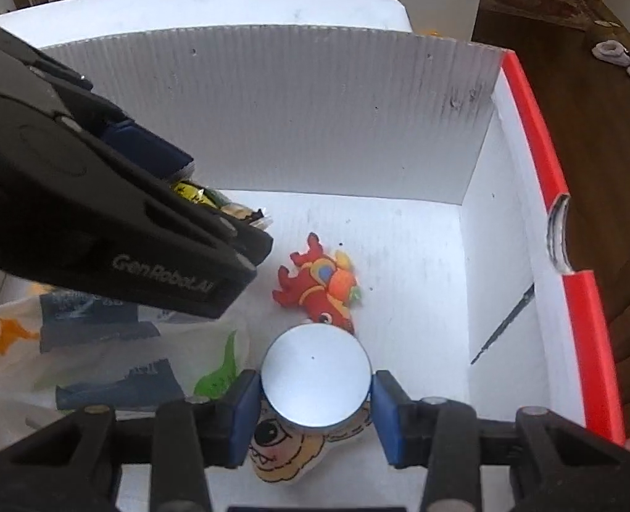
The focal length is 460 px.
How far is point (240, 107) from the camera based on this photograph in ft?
0.708

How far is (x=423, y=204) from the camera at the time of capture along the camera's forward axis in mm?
258

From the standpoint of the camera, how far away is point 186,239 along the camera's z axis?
0.104m

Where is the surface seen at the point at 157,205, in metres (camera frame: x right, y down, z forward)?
(-0.038, -0.013, 0.108)

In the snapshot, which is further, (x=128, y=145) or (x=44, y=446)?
(x=128, y=145)

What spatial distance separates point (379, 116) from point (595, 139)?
5.238 ft

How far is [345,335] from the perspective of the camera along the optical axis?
0.148m

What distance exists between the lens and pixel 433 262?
0.778ft

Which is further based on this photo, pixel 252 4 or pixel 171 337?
pixel 252 4

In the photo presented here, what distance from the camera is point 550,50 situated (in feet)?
5.793

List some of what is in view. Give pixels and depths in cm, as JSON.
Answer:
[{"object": "round silver-lidded container", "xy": [316, 384], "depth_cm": 13.8}]

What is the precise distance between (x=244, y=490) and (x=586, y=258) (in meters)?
1.228

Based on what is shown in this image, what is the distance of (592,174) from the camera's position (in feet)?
4.297

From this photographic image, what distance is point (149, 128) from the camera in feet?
0.748

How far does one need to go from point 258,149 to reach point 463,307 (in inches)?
5.27

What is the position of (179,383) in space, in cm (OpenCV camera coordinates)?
(-4.8, 4.5, 15.4)

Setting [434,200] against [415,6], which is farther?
[415,6]

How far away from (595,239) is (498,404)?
124.9 cm
